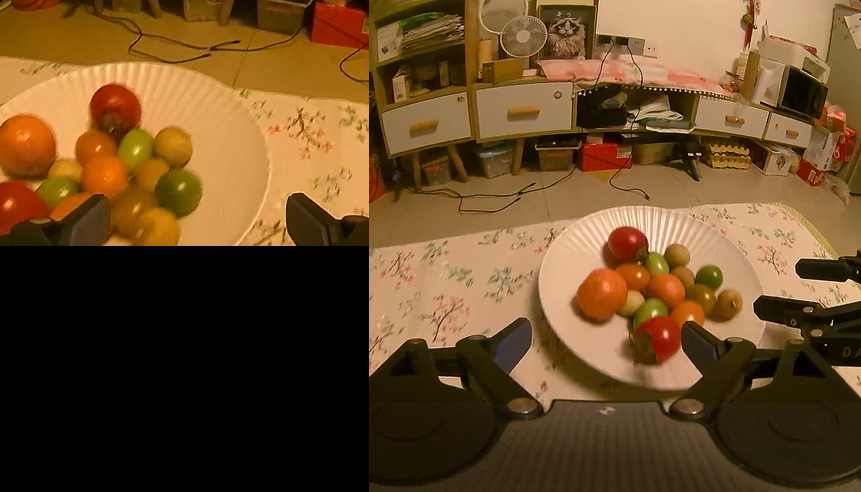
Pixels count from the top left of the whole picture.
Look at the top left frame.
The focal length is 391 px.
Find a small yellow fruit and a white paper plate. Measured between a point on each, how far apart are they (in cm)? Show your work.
Small yellow fruit: pixel (171, 145), depth ≈ 25.5 cm
White paper plate: pixel (243, 132), depth ≈ 25.9 cm
Difference in the image plane ≈ 4.8 cm
Depth difference = 25.9 - 25.5 = 0.4 cm
Total distance = √(difference in the image plane² + depth difference²) = √(4.8² + 0.4²) = 4.8 cm
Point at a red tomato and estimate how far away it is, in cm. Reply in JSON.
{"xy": [115, 105], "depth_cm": 27.0}
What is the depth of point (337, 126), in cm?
30.8
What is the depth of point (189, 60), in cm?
106.2
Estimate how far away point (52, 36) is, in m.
1.202
